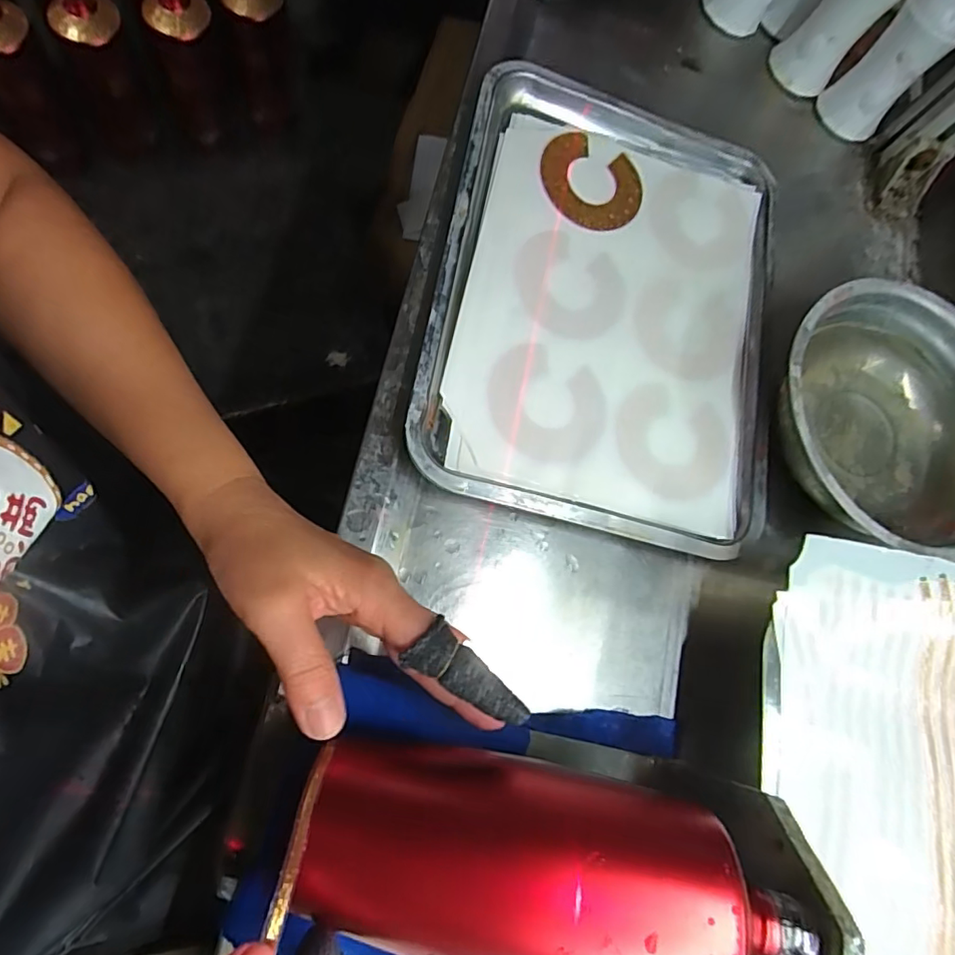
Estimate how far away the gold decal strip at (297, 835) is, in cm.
20.9
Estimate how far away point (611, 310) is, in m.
0.38
